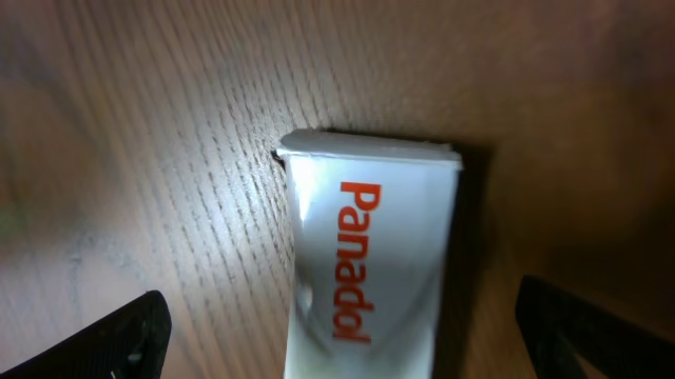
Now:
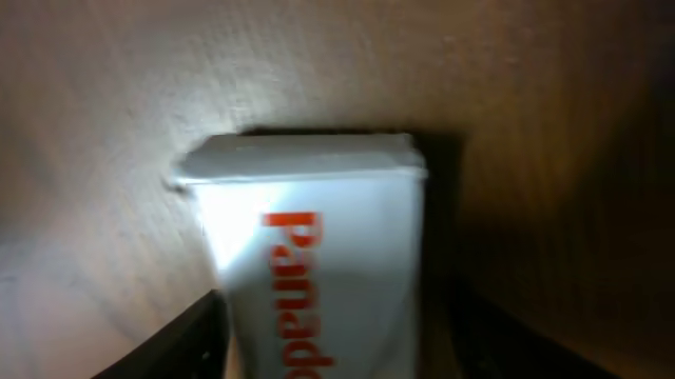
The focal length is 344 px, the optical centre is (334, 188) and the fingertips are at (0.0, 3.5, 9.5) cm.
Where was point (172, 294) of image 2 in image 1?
[228, 280]
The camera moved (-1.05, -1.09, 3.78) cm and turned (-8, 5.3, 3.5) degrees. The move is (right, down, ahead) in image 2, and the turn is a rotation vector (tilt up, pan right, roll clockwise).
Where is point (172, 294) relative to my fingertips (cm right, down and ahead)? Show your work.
Same point in image 1: (228, 280)
Lens distortion: small
Corrected for the turn = (228, 280) rotated by (8, -5.3, -3.5) degrees = (200, 239)
Parallax in y = 239 - 294 = -55 px
Pixels from centre = 239 - 188 = 51 px
Depth = (focal length · move down - pixels from centre · move ahead) / parallax = (344 · (-1.09) - 51 · 3.78) / (-55) = (-374.96 - 192.78) / (-55) = -567.74 / (-55) = 10.3 cm
Right of the camera = (x - centre x) · depth / focal length = (172 - 334) · 10.3 / 344 = -4.9 cm
Down from the camera = (y - centre y) · depth / focal length = (294 - 188) · 10.3 / 344 = 3.2 cm
From the fingertips = (right, down, depth) - fingertips = (-4.9, 3.2, 10.3) - (0.0, 3.5, 9.5) = (-4.9, -0.3, 0.8) cm
Between the fingers? maybe
